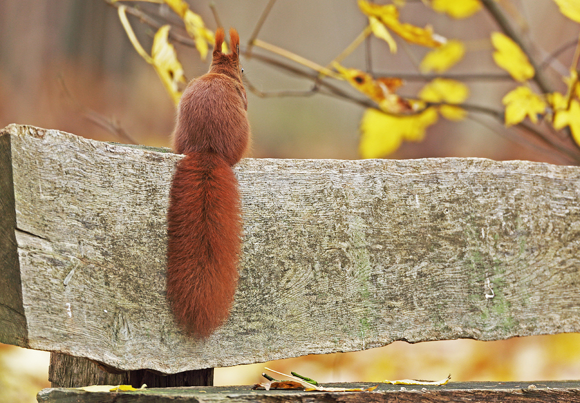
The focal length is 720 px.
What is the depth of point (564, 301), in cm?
88.7
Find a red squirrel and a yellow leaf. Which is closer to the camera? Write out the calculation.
Red squirrel: pixel (206, 195), depth ~ 76.5 cm
Yellow leaf: pixel (159, 55), depth ~ 99.3 cm
Comparison: 76.5 < 99.3
Answer: red squirrel
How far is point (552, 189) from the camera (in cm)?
91.0
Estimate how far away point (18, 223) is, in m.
0.678
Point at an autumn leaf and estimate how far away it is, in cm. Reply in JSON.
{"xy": [319, 387], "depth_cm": 75.0}
